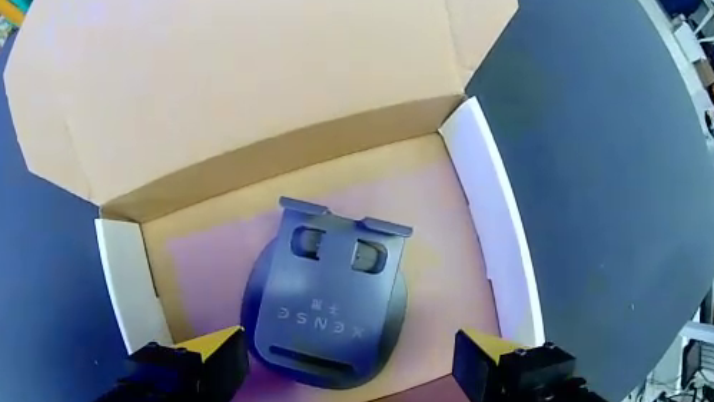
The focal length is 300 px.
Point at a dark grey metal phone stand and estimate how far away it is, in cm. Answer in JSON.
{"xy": [324, 309], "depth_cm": 13.0}
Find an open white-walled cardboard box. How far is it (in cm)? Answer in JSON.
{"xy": [500, 233], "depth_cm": 13.0}
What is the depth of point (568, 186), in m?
0.162
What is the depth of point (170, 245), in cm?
14.9
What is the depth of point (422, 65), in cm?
11.2
